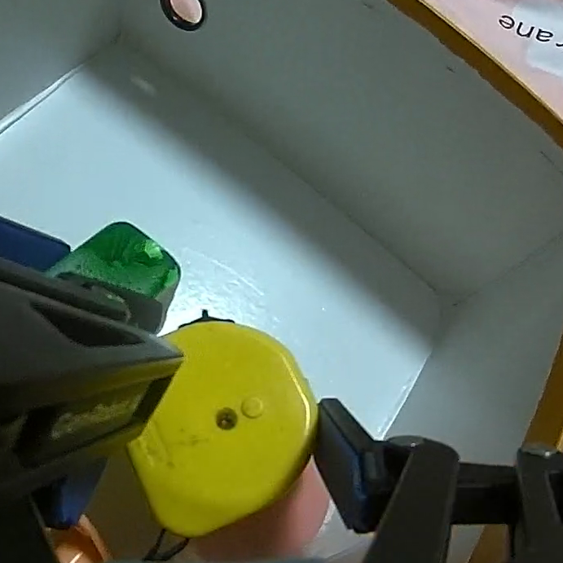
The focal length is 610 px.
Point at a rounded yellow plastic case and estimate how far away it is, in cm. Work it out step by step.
Pixel: (223, 435)
Endpoints: (188, 538), (260, 330)
Apparent size = √((260 - 188)² + (538 - 330)²) = 220 px
Physical size ≈ 5.0 cm
Depth = focal length × physical size / apparent size = 610 × 5.0 / 220 = 13.9 cm
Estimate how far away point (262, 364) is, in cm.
13.8
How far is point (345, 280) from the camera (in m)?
0.262
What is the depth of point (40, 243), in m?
0.172
